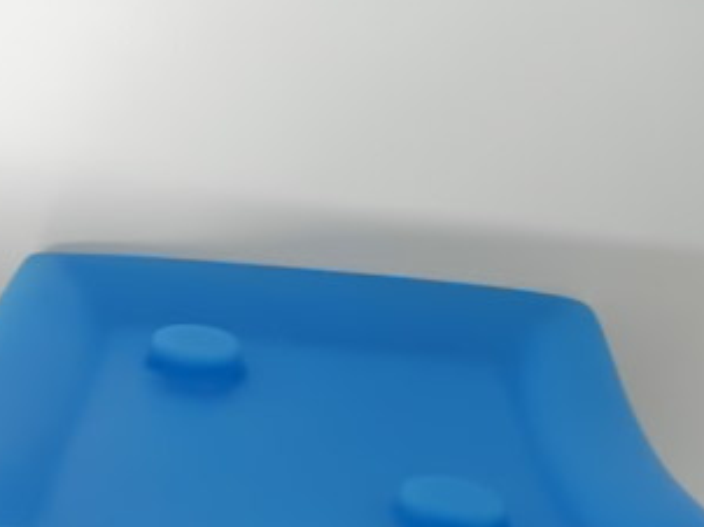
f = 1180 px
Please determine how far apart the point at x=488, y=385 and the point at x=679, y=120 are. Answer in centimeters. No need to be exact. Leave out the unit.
3
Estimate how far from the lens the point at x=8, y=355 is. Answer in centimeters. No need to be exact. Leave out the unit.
9
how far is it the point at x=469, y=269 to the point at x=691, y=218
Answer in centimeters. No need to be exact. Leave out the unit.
2
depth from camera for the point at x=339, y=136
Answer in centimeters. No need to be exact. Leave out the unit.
11
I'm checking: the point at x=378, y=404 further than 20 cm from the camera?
No.
